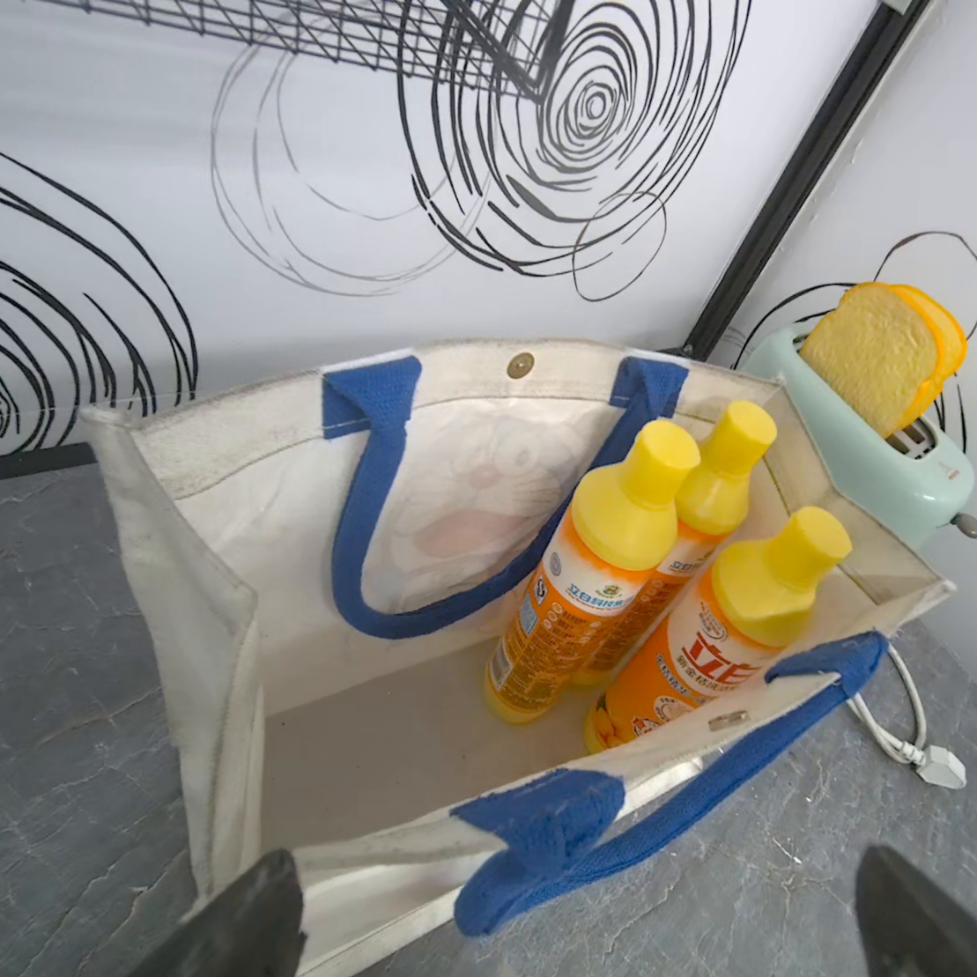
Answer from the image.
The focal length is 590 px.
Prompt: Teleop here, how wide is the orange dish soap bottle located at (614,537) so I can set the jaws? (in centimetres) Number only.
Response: 5.0

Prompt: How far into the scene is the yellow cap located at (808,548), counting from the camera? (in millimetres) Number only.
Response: 256

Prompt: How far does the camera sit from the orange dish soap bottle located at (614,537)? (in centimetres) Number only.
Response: 27.1

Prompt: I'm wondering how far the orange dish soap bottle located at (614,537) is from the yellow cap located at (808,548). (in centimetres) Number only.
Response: 8.5

